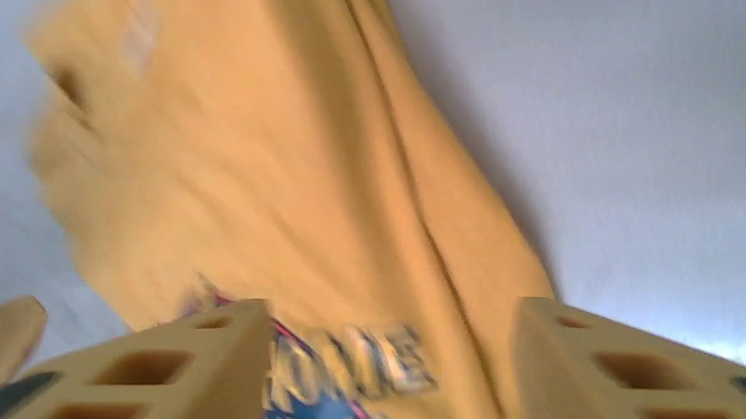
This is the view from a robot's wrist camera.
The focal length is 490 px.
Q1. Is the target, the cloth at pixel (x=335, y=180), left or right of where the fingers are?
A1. left

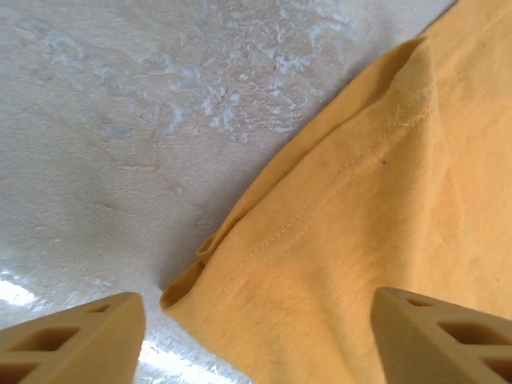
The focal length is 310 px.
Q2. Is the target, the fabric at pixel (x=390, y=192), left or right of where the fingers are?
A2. right

